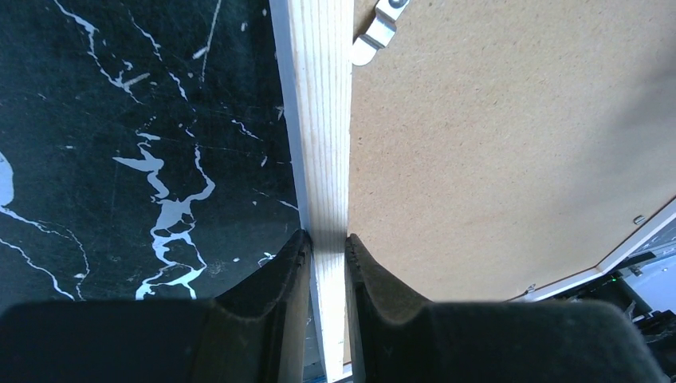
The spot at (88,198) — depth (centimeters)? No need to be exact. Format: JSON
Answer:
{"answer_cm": 11}
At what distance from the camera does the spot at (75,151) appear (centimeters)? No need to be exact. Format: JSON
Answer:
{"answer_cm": 10}
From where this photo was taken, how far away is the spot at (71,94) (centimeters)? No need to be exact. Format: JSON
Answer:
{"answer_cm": 9}
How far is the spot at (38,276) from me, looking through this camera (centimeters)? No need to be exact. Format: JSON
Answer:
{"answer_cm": 13}
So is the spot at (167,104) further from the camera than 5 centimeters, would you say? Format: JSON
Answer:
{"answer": true}
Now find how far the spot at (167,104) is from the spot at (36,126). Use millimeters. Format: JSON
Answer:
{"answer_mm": 33}
